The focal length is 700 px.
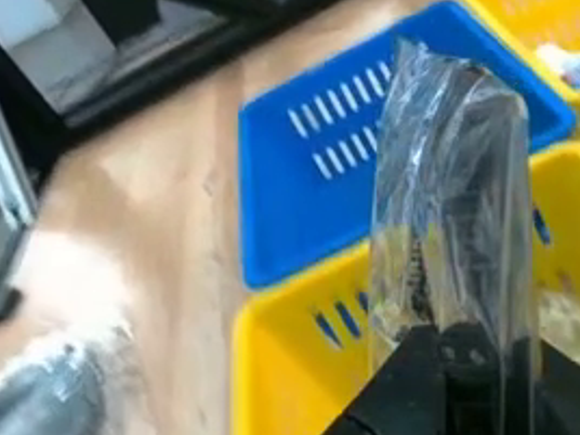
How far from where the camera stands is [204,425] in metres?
0.27

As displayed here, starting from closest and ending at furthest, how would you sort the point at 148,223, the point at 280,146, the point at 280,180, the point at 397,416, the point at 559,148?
the point at 397,416 → the point at 559,148 → the point at 280,180 → the point at 280,146 → the point at 148,223

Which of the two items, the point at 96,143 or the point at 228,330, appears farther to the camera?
the point at 96,143

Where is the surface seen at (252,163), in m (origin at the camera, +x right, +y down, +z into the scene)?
(-0.014, -0.022, 0.293)

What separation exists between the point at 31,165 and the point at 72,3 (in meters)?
4.62

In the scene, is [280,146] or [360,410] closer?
[360,410]

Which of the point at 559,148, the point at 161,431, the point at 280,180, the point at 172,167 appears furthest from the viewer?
the point at 172,167

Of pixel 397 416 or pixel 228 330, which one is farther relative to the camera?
pixel 228 330

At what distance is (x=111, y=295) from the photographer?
1.296ft

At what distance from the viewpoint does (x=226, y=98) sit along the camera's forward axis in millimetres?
554

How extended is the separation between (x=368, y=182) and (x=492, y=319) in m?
0.26

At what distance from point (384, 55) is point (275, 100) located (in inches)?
2.18

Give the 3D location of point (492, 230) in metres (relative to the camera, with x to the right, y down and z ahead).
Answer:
(0.026, 0.002, 0.087)

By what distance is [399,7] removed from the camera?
52.4 cm

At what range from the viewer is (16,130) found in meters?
0.63

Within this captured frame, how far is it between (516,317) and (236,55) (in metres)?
0.56

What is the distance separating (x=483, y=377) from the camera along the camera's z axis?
0.266 feet

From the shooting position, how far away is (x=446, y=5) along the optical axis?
1.035 ft

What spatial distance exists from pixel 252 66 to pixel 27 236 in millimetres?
214

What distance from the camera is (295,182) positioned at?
0.33 metres

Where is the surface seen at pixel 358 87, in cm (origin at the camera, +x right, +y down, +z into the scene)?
(3.3, -6.2, 33.6)

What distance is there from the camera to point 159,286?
1.234ft

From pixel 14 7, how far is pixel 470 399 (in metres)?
5.25
